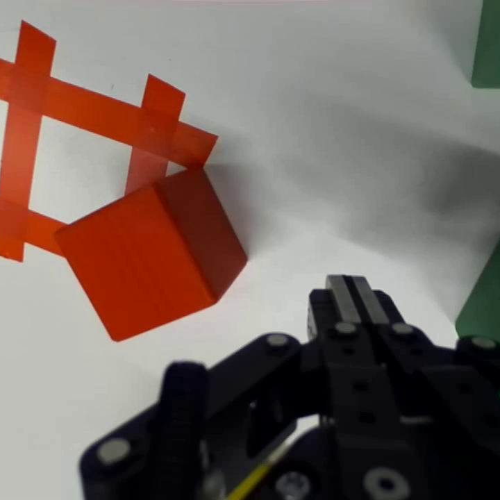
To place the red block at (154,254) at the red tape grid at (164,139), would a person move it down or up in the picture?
up
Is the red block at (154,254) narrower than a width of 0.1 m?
yes
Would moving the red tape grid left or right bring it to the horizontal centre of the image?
right
